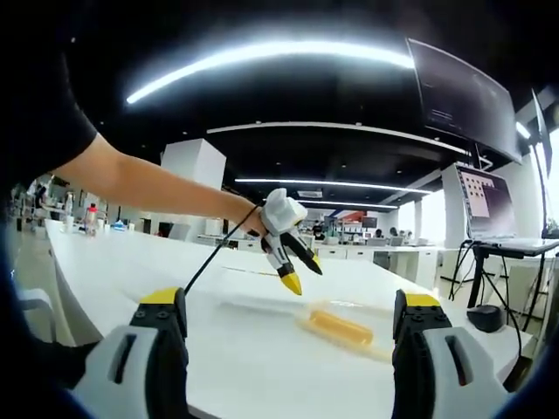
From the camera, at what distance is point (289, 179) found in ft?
17.62

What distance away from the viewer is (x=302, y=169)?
4782 millimetres

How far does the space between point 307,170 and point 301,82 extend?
287.7cm

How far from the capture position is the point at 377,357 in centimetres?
15.7

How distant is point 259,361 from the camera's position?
15.7 cm

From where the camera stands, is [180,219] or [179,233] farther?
[180,219]

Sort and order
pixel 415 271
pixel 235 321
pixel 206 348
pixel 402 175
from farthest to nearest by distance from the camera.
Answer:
pixel 402 175 > pixel 415 271 > pixel 235 321 > pixel 206 348

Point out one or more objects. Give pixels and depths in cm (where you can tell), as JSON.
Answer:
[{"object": "stand", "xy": [478, 278]}, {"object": "box", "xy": [345, 327], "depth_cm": 20.9}]

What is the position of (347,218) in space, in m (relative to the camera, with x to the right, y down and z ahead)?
(1.839, 0.186, 5.717)

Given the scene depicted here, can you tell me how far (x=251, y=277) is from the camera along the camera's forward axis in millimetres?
583

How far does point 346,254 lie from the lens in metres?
2.43

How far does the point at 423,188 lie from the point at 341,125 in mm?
4379

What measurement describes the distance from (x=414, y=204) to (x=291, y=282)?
7.00m

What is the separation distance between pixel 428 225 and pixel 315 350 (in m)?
6.94

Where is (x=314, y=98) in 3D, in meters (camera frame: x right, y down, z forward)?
(0.366, -1.677, 2.302)

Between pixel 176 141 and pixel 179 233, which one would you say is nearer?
pixel 179 233

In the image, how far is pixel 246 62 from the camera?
1646mm

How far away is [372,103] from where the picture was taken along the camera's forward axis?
2.22m
